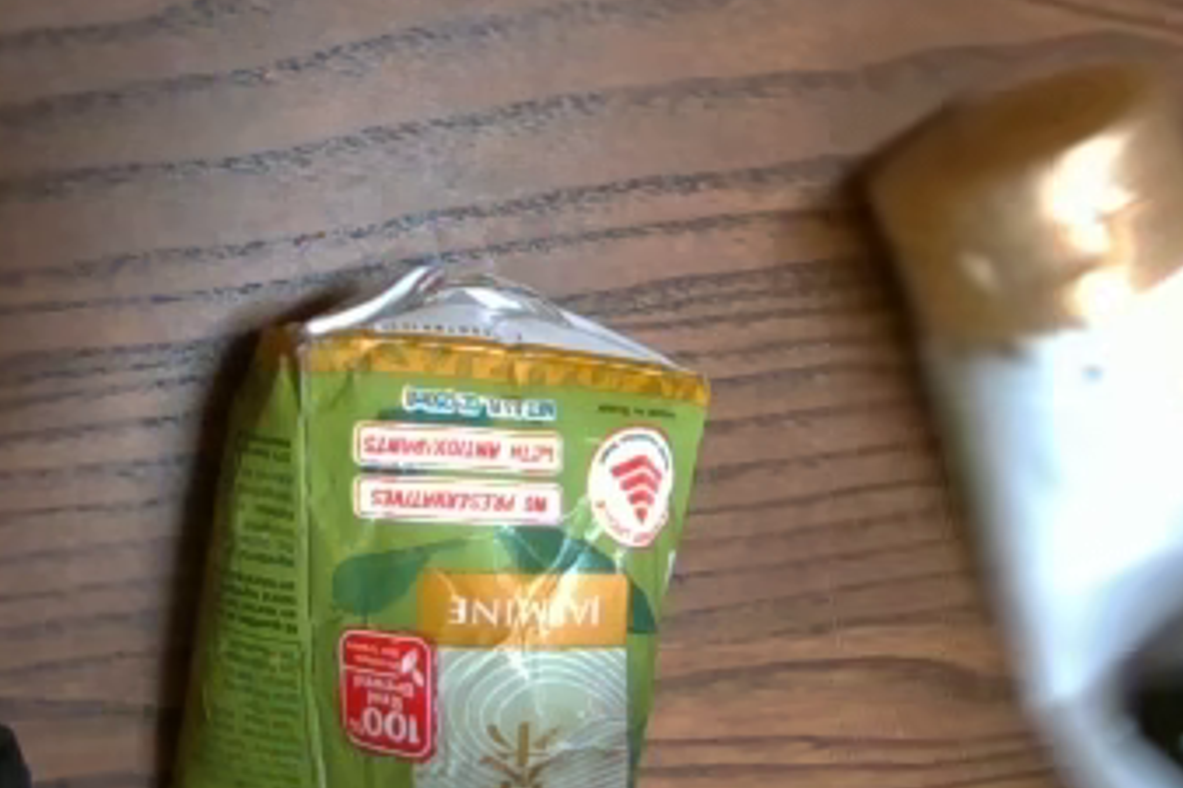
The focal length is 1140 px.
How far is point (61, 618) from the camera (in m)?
0.155
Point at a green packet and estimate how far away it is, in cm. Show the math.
Pixel: (460, 453)
Edge pixels: (202, 627), (648, 697)
Apparent size = sqrt((648 - 202)^2 + (697 - 627)^2) = 451 px
Real size: about 5.6 cm
Distance from the camera = focal length * real size / apparent size = 1140 * 5.6 / 451 = 14.2 cm
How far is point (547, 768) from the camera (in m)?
0.133
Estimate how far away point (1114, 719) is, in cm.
22.1
